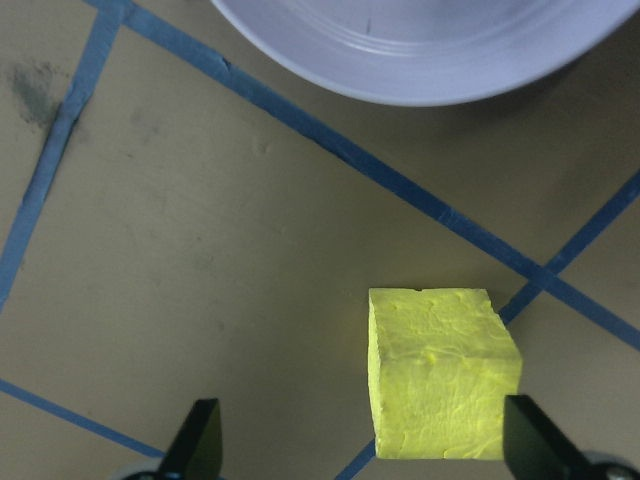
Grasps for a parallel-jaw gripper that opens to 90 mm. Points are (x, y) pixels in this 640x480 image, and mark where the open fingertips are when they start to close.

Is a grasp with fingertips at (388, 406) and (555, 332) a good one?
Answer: No

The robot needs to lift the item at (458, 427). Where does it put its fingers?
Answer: [[347, 328], [504, 407]]

